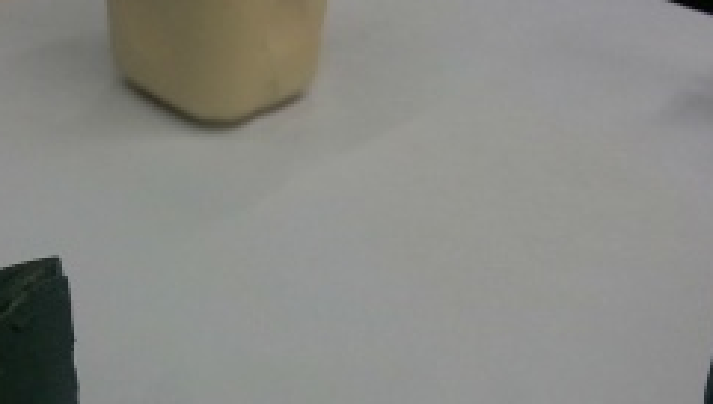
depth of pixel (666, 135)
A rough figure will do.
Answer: 15 inches
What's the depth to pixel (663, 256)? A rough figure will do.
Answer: 11 inches
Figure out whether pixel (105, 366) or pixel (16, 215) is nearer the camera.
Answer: pixel (105, 366)
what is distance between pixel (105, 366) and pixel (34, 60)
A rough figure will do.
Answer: 8 inches
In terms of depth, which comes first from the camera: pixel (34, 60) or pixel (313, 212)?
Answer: pixel (313, 212)
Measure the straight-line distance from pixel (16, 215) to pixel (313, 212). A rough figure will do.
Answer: 4 inches
